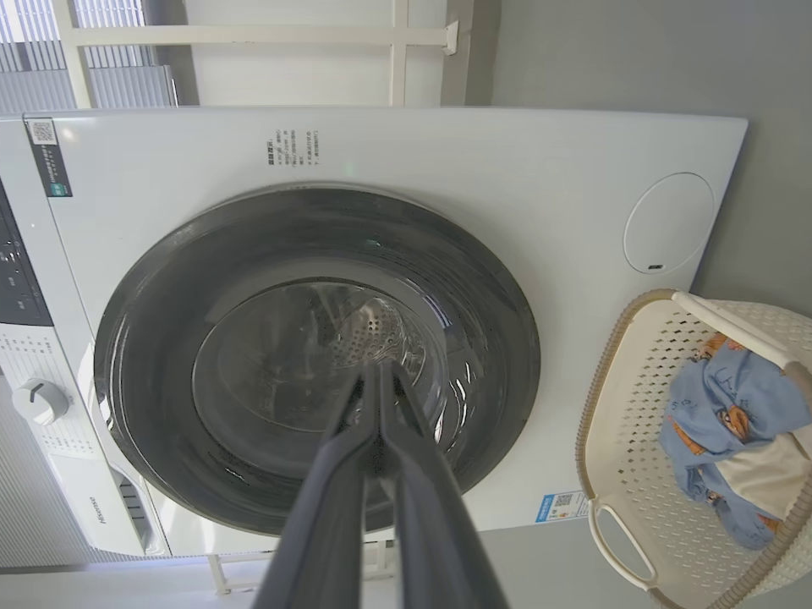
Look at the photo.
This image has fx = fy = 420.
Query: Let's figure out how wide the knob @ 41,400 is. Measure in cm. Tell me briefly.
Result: Probably around 5.2 cm.
